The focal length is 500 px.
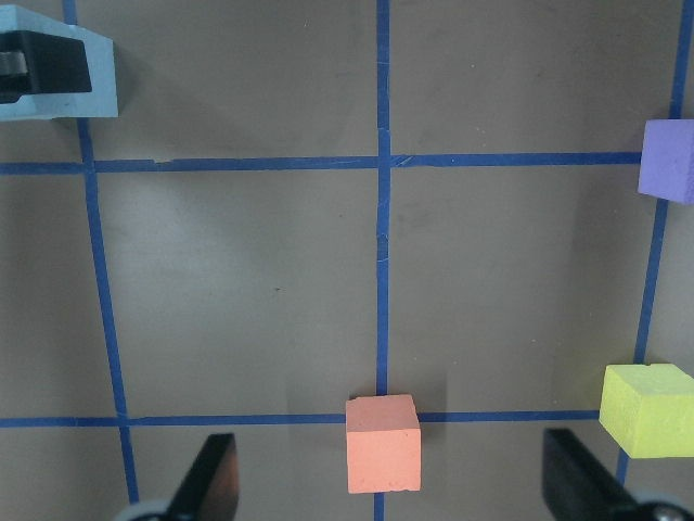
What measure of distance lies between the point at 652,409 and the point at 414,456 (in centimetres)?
19.8

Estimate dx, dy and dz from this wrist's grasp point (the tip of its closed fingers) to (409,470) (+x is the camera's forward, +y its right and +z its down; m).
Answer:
(0.264, 0.039, 0.119)

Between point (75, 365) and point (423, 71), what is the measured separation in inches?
15.84

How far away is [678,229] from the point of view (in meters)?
0.433

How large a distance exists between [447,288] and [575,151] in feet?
0.508

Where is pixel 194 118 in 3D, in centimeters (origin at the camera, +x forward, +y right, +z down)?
(40.9, -12.5, -11.5)

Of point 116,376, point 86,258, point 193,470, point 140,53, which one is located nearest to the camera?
point 193,470

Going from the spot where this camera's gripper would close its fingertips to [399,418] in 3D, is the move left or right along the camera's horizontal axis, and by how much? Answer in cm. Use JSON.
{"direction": "right", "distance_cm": 3.1}

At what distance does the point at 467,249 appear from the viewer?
0.437 metres

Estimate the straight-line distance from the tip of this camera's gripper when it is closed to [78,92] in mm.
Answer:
300

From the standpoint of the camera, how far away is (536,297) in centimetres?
44.9

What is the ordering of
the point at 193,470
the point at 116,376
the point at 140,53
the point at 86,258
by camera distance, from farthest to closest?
the point at 116,376, the point at 86,258, the point at 140,53, the point at 193,470

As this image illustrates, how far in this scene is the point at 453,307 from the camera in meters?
0.451

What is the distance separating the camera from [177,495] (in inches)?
4.46

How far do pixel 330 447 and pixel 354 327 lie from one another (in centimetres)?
12.6

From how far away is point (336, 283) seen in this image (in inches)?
17.52

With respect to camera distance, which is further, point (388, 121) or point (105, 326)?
point (105, 326)

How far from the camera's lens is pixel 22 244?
435mm

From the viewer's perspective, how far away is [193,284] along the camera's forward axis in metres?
0.445

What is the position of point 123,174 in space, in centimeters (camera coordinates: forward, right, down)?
(42.0, -18.9, -7.2)

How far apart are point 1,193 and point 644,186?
0.537 m

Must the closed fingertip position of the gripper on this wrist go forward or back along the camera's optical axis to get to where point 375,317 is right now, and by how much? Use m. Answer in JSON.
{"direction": "forward", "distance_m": 0.293}

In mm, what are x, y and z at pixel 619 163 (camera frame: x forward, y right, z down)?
(419, 225, -81)

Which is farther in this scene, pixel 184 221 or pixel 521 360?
pixel 521 360

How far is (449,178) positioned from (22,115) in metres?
0.305

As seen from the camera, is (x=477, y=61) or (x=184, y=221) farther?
(x=184, y=221)

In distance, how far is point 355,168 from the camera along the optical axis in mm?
420
